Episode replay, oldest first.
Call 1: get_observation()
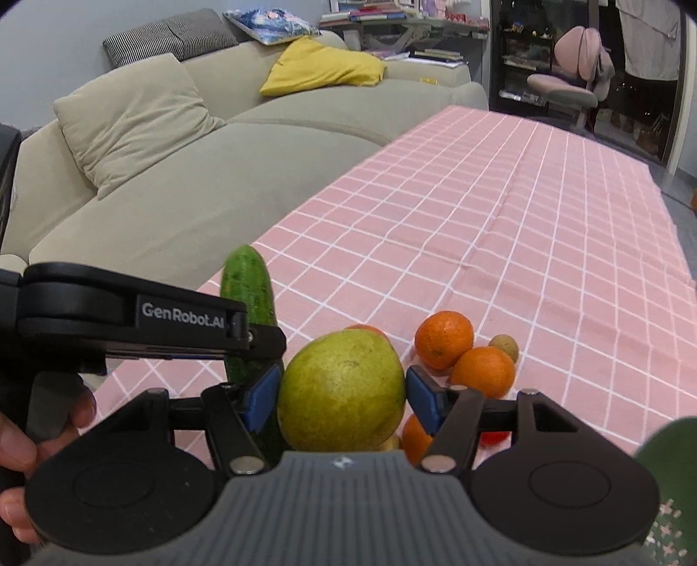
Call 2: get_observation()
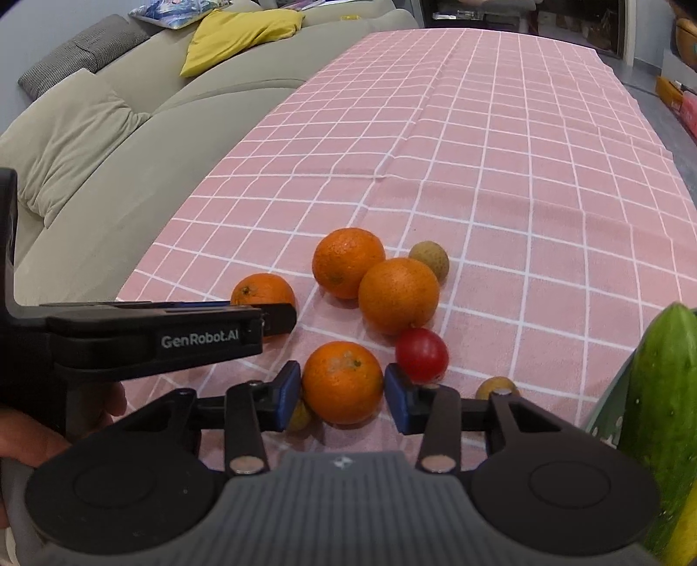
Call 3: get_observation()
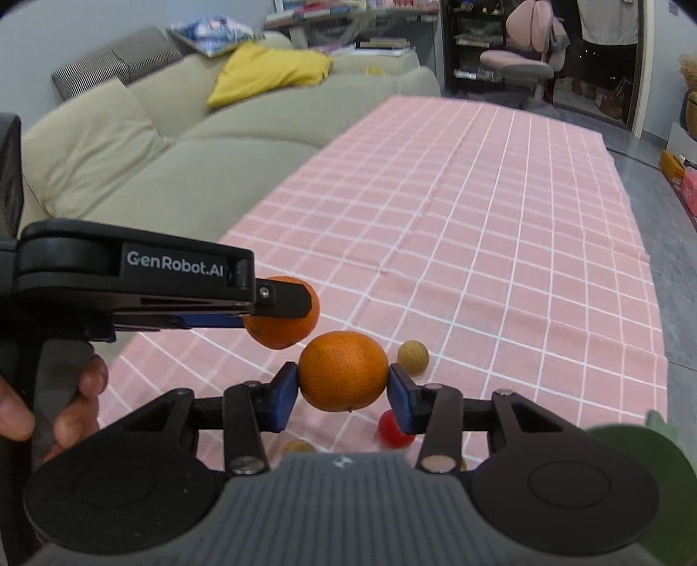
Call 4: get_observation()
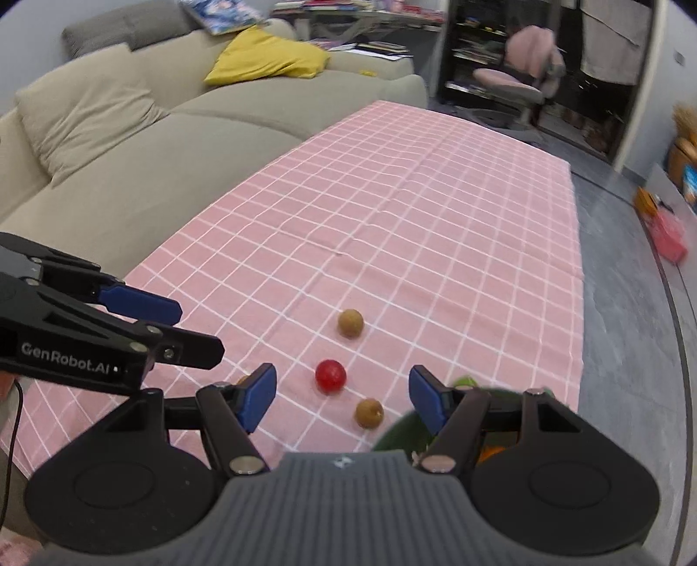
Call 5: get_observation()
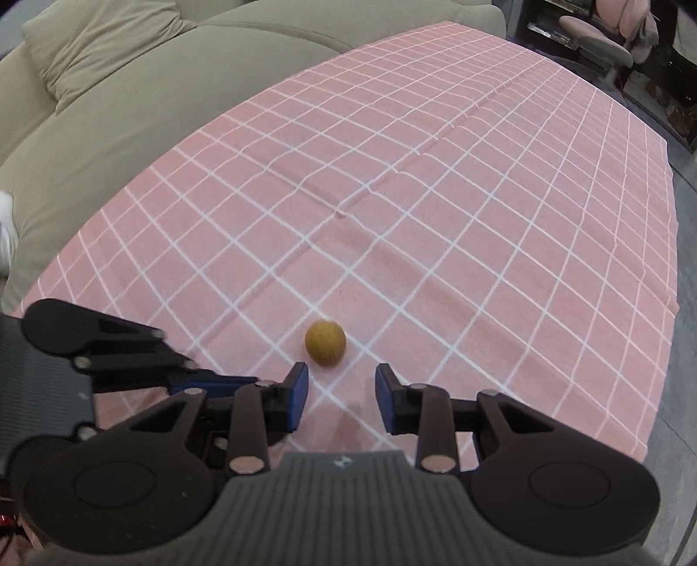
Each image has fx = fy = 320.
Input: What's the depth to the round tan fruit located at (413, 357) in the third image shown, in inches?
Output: About 10.0 inches
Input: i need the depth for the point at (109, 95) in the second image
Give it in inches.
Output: About 25.2 inches
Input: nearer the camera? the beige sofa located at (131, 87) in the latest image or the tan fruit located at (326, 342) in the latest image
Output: The tan fruit
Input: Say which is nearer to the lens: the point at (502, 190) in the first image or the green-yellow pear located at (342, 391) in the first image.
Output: The green-yellow pear located at (342, 391) in the first image
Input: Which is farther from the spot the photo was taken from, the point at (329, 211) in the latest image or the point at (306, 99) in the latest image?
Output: The point at (306, 99) in the latest image
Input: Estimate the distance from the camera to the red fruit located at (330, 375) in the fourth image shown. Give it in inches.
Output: About 11.2 inches
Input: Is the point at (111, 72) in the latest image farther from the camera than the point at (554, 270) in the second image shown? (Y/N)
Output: Y
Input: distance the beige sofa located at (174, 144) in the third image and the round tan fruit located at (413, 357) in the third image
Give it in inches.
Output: About 37.3 inches
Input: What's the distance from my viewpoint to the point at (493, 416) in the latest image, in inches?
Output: About 2.8 inches
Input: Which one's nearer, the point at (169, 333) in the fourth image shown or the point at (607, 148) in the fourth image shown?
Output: The point at (169, 333) in the fourth image shown
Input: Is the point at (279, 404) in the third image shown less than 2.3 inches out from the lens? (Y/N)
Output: N
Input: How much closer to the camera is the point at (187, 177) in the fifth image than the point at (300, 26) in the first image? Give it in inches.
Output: 29.5 inches
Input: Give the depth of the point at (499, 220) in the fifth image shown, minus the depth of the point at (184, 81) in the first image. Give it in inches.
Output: -19.3 inches
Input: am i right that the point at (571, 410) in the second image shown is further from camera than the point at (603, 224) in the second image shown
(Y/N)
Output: N
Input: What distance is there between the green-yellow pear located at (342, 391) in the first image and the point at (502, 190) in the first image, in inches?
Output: About 17.2 inches
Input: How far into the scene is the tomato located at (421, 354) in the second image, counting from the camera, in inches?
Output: About 6.4 inches
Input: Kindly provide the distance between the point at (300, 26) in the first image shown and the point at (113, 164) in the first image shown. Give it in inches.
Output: About 40.1 inches
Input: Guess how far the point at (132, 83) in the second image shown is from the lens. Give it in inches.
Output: About 29.6 inches
